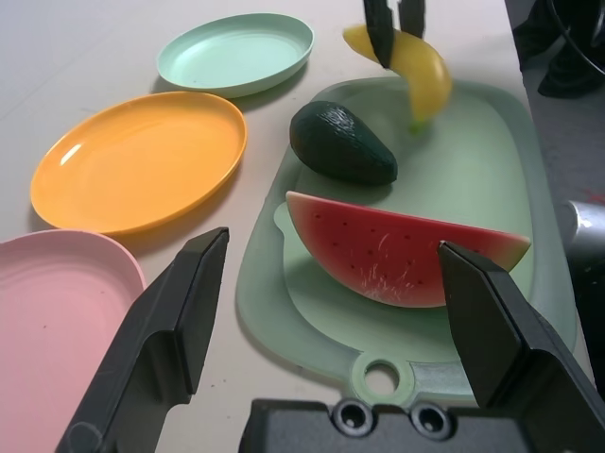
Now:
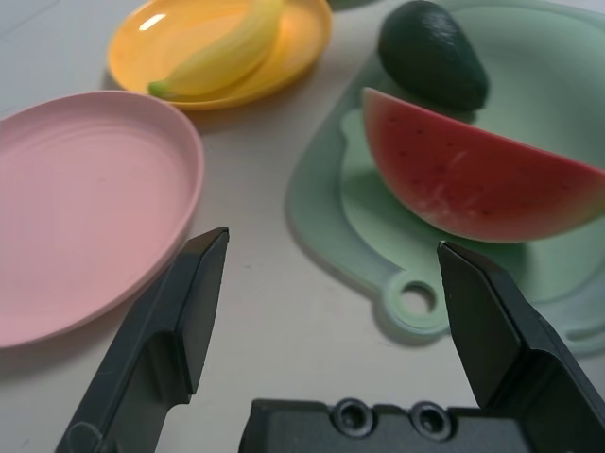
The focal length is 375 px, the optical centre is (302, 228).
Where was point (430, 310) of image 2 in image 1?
[396, 386]
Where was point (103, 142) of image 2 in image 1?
[36, 285]
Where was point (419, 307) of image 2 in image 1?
[385, 386]
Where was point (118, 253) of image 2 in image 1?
[69, 406]
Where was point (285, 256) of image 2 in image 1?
[246, 365]
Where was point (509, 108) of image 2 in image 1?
[417, 175]
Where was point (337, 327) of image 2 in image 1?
hidden
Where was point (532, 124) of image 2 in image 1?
[439, 186]
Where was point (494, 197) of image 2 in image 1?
[423, 268]
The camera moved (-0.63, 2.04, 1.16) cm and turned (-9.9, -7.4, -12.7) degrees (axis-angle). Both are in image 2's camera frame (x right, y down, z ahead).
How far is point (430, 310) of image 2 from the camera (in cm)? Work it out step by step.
In image 1: (396, 386)
Lens distortion: small
Without the rotation = (396, 386) rotated by (9.9, 7.4, 12.7) degrees = (412, 340)
Disparity in y = 340 - 310 = 30 px
Pixels from centre = 340 - 228 = 112 px
Depth = (focal length * move down - pixels from centre * move ahead) / disparity = (375 * 2.04 - 112 * 1.16) / 30 = (765 - 129.92) / 30 = 635.08 / 30 = 21.2 cm
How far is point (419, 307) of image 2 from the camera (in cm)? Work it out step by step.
In image 1: (385, 386)
Lens distortion: small
Without the rotation = (385, 386) rotated by (9.9, 7.4, 12.7) degrees = (401, 337)
Disparity in y = 337 - 307 = 30 px
Pixels from centre = 337 - 228 = 109 px
Depth = (focal length * move down - pixels from centre * move ahead) / disparity = (375 * 2.04 - 109 * 1.16) / 30 = (765 - 126.44) / 30 = 638.56 / 30 = 21.3 cm
